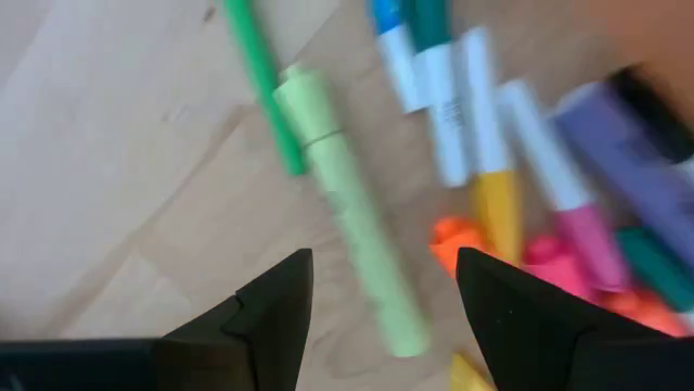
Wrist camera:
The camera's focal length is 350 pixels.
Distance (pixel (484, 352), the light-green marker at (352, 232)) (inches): 3
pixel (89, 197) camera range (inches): 7
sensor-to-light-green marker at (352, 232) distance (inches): 6
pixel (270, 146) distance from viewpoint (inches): 6
